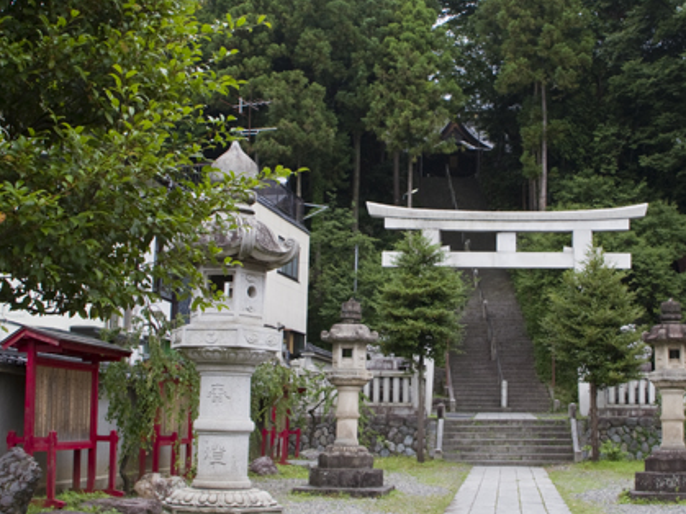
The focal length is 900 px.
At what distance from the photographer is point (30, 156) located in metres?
3.70

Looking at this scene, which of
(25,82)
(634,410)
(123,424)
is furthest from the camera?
(634,410)

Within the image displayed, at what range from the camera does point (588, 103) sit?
35.0 m

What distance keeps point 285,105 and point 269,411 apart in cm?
1749

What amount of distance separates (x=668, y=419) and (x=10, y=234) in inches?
456

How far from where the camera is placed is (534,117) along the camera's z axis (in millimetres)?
34085

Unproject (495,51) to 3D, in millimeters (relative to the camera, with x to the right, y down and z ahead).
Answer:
(6200, -8369, 36125)

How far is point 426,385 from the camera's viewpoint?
20705 mm

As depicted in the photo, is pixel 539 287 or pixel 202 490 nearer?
pixel 202 490

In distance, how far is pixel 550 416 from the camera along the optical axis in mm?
21735

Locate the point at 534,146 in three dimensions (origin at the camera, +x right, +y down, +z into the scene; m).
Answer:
(7.28, -4.21, 33.67)

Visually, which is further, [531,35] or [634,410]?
[531,35]

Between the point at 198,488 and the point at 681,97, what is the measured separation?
99.0 feet

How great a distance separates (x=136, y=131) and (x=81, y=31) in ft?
1.97

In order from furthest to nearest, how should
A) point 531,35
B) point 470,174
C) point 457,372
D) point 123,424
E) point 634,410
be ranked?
point 470,174, point 531,35, point 457,372, point 634,410, point 123,424

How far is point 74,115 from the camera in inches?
175

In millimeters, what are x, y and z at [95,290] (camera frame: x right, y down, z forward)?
(-1079, 146, 4072)

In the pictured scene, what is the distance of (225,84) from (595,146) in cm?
3096

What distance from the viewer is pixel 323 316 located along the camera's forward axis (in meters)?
30.6

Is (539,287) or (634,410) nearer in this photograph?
(634,410)

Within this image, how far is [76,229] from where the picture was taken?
12.5 feet

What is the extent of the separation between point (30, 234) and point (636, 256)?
2569 cm

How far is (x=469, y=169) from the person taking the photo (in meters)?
46.9
